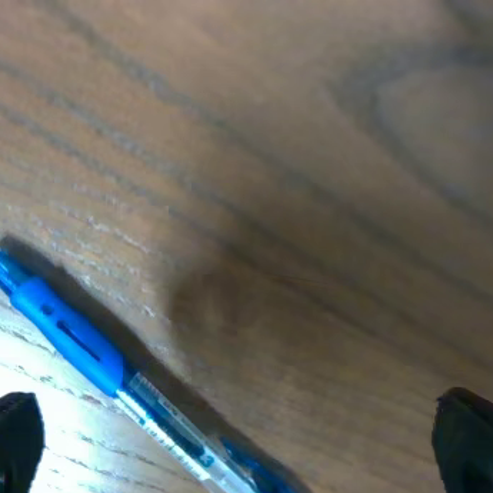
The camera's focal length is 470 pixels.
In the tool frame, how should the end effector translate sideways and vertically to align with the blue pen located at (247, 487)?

To center the blue pen located at (247, 487) on the tool axis, the gripper moves 0.4 centimeters to the right and 4.7 centimeters down.

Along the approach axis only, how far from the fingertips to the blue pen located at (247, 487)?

Counting only the direction the gripper points, the blue pen located at (247, 487) is ahead of the jaw tips by 2.3 centimeters.

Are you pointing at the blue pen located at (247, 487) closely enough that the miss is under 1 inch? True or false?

false

